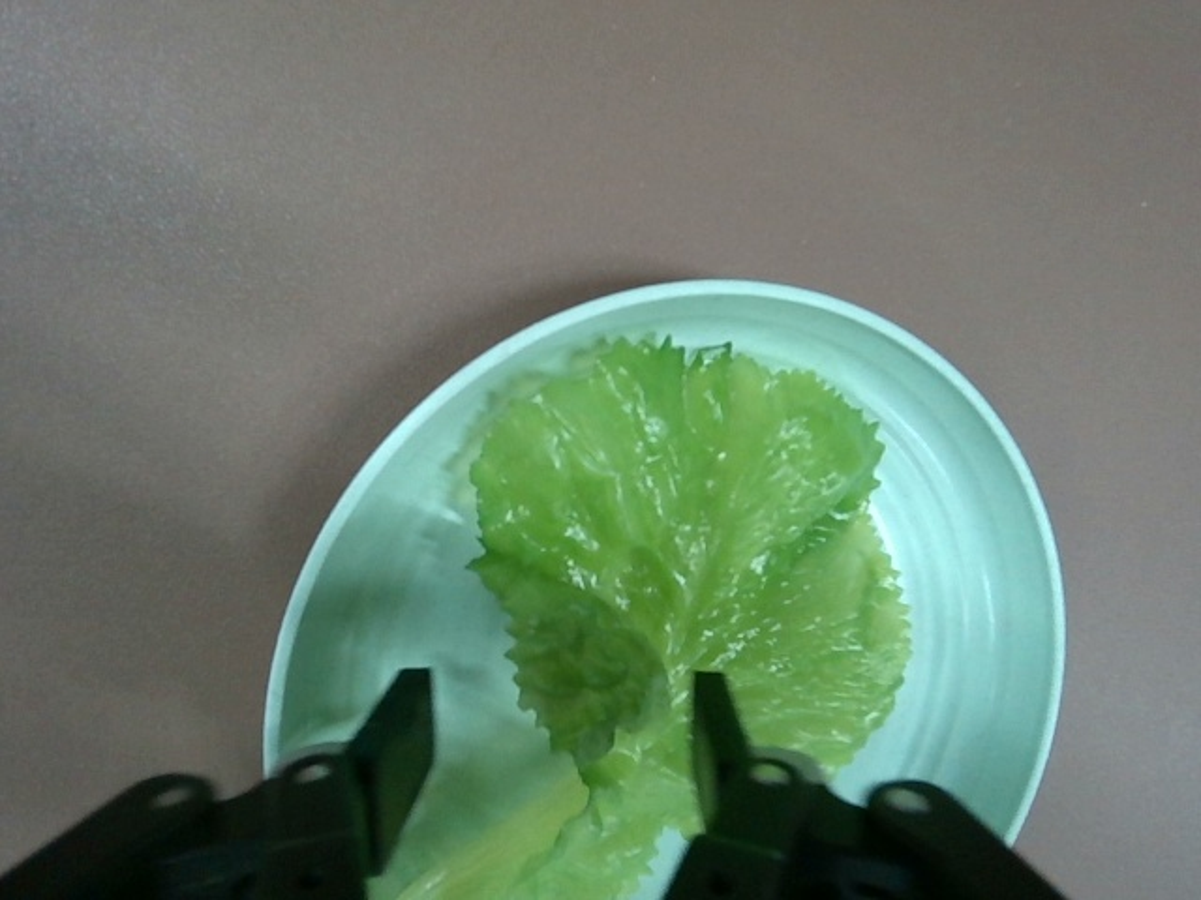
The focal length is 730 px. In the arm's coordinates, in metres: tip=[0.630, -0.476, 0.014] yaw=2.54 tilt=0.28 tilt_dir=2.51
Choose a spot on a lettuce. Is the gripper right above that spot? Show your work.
Lettuce: pixel (695, 525)
Where the gripper would land: (560, 732)
Offset right in the picture ≈ 0.030 m
Offset up in the picture ≈ 0.047 m
Picture right, in the arm's axes = (cos(yaw), sin(yaw)) = (cos(2.54), sin(2.54)) = (-0.824, 0.566)
Picture up, in the arm's axes = (-sin(yaw), cos(yaw)) = (-0.566, -0.824)
Move = offset right × picture right + offset up × picture up = 0.030 × (-0.824, 0.566) + 0.047 × (-0.566, -0.824) = (-0.051, -0.022) m
Target = tip + move = (0.630, -0.476) + (-0.051, -0.022) = (0.579, -0.498) m
Distance to move = √((-0.051)² + (-0.022)²) = 0.056 m
Lined up (within 0.02 m)? 0.056 ≥ 0.02, so no
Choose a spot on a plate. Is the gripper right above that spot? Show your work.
Plate: pixel (366, 563)
Where the gripper would land: (560, 732)
Offset right in the picture ≈ -0.040 m
Offset up in the picture ≈ 0.042 m
Picture right, in the arm's axes = (cos(yaw), sin(yaw)) = (cos(2.54), sin(2.54)) = (-0.824, 0.566)
Picture up, in the arm's axes = (-sin(yaw), cos(yaw)) = (-0.566, -0.824)
Move = offset right × picture right + offset up × picture up = -0.040 × (-0.824, 0.566) + 0.042 × (-0.566, -0.824) = (0.009, -0.057) m
Target = tip + move = (0.630, -0.476) + (0.009, -0.057) = (0.639, -0.533) m
Distance to move = √(0.009² + (-0.057)²) = 0.058 m
Lined up (within 0.02 m)? 0.058 ≥ 0.02, so no
